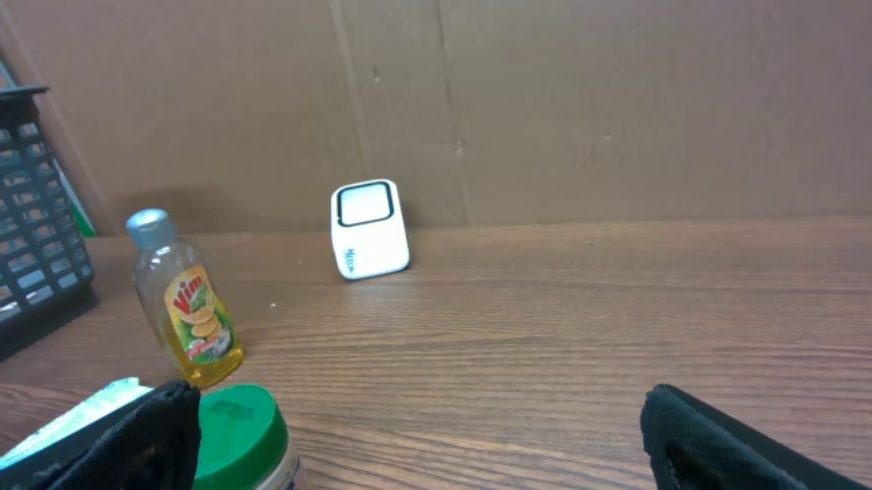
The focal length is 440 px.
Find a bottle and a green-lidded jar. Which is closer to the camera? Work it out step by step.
Bottle: at (183, 306), depth ≈ 37.8 cm
Green-lidded jar: at (250, 460), depth ≈ 22.6 cm
Compare the depths: 22.6 < 37.8
Answer: green-lidded jar
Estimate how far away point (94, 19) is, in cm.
70.3
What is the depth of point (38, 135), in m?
0.554
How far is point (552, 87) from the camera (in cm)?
54.0
